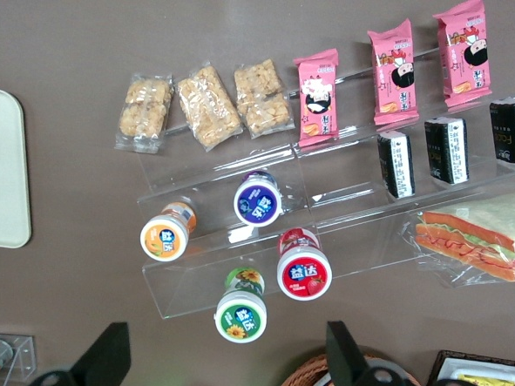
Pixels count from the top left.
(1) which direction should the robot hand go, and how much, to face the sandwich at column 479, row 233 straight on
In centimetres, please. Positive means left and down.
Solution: [-23, -1]
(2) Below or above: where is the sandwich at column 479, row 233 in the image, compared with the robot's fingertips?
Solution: above
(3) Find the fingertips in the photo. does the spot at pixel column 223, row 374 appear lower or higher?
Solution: lower
